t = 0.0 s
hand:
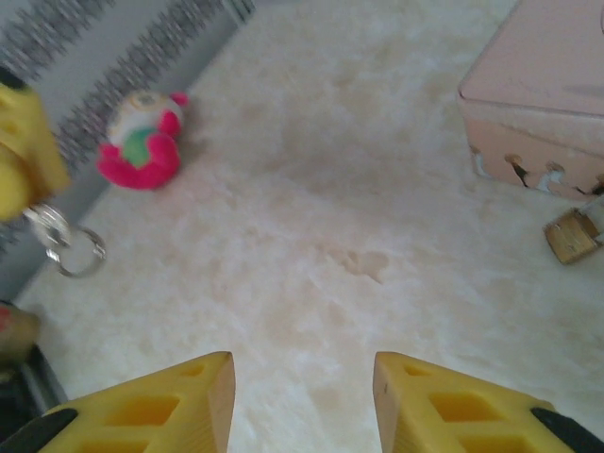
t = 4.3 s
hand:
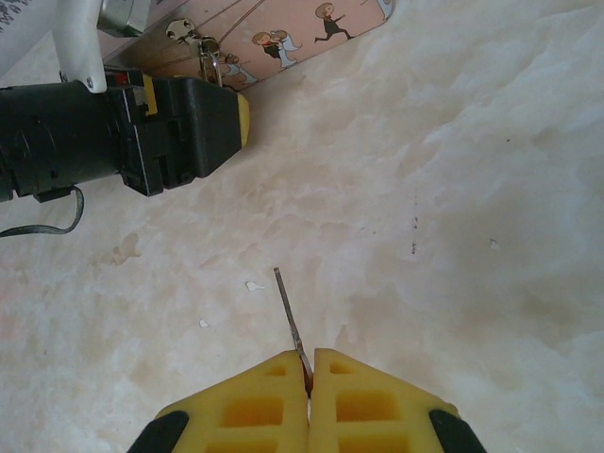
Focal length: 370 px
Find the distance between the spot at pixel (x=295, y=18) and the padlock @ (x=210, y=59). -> 68 millimeters
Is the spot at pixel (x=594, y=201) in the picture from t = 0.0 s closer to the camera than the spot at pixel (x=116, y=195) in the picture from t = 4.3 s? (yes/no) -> Yes
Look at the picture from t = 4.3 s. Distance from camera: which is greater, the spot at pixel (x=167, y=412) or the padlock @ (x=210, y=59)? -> The padlock @ (x=210, y=59)
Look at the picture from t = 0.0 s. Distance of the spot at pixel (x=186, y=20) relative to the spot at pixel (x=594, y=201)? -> 750 millimeters
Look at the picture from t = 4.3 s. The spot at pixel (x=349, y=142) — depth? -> 242 millimeters
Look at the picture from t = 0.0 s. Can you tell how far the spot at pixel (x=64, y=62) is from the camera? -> 603 millimeters
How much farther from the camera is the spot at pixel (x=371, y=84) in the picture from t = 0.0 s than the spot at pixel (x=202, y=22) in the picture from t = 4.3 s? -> 217 millimeters
